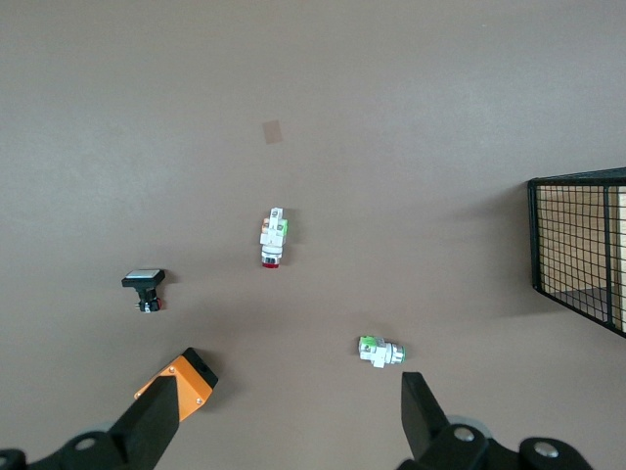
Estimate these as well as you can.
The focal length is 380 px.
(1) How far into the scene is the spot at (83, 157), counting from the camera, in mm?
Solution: ~544 mm
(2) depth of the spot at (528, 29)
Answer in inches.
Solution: ~19.1 in
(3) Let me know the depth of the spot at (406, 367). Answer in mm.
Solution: ~565 mm
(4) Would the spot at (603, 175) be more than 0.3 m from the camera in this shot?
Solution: yes
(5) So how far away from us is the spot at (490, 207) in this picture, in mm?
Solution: ~523 mm
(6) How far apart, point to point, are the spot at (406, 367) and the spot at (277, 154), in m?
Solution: ~0.365 m
